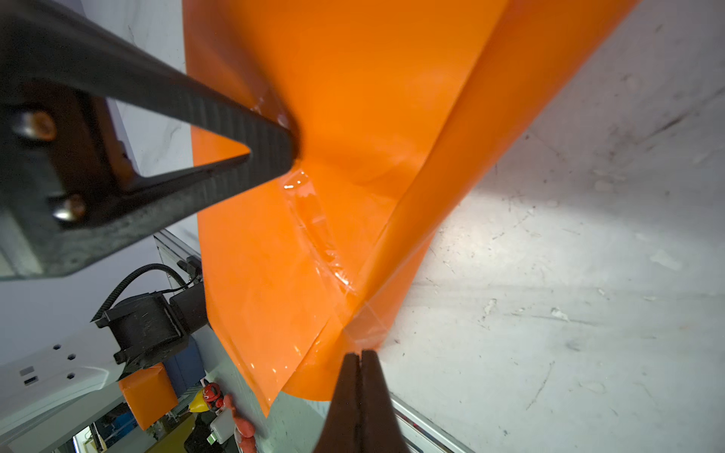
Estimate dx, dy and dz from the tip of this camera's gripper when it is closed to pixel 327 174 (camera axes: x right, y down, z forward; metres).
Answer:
(-0.010, -0.065, -0.002)

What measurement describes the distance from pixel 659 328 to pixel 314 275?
152 mm

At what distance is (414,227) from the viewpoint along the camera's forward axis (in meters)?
0.083

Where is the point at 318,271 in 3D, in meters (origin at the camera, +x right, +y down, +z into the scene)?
(-0.018, 0.022, 0.115)

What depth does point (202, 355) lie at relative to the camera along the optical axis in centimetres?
69.0

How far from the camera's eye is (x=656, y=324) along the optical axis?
0.363 ft

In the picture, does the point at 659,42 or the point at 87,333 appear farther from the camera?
the point at 87,333

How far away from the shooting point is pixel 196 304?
0.378m

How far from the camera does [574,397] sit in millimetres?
141

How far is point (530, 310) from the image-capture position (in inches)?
5.53

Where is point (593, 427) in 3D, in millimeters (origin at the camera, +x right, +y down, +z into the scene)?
(129, 107, 140)

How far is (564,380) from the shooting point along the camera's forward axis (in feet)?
0.465

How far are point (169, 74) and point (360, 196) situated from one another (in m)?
0.064

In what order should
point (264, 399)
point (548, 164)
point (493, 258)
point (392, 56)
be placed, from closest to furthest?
point (392, 56) → point (548, 164) → point (493, 258) → point (264, 399)

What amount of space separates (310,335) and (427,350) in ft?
0.349

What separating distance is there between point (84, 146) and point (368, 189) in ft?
0.279

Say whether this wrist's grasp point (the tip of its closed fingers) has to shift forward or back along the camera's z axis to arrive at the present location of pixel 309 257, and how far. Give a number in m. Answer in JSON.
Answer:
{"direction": "forward", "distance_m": 0.021}

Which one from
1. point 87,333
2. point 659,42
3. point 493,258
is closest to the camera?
point 659,42

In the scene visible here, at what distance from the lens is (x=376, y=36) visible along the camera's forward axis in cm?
6.2

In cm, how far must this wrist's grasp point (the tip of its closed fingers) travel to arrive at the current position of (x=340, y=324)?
2.4

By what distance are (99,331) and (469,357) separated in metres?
0.397

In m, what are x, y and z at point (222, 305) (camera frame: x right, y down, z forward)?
(-0.101, 0.061, 0.190)

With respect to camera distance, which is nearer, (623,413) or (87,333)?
(623,413)

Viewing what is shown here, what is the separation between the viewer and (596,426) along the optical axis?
0.139 meters

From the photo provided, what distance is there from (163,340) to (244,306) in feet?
0.853

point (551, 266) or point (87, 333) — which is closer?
point (551, 266)

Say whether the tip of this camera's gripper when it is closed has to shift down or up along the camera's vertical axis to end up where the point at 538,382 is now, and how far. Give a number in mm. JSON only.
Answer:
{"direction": "down", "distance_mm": 40}
